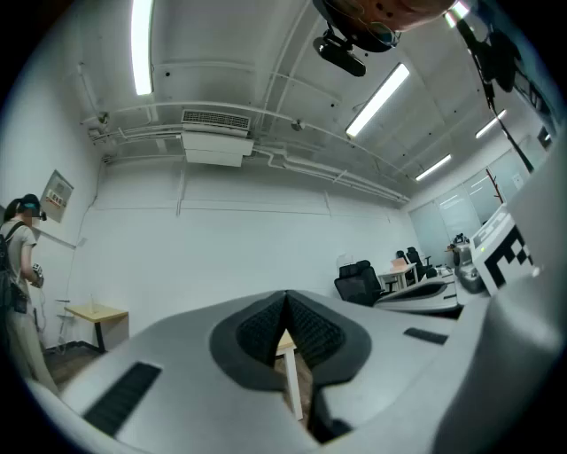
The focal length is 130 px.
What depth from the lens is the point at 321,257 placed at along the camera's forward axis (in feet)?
6.387

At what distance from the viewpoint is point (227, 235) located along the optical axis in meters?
1.549

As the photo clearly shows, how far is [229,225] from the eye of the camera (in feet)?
5.264

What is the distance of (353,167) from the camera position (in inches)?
108.67

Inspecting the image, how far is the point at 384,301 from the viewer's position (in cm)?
13.3

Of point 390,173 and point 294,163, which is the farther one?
point 390,173

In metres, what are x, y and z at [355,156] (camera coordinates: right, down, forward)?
(1.619, -1.608, 2.640)

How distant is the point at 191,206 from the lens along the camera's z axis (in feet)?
4.890

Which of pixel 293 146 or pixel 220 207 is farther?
pixel 293 146

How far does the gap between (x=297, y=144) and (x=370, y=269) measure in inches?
88.94

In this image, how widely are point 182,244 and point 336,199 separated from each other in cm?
264.3

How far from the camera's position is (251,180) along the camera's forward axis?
1.959 metres

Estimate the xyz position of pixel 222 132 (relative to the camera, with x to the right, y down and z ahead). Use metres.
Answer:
(-0.721, -1.107, 1.298)

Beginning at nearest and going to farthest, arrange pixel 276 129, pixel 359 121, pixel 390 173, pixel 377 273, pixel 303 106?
pixel 359 121
pixel 303 106
pixel 276 129
pixel 377 273
pixel 390 173

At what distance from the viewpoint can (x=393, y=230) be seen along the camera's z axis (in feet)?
10.394

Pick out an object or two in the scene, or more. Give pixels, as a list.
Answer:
- person [19,293]

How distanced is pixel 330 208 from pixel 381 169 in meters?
2.156

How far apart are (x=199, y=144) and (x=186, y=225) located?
0.990 meters
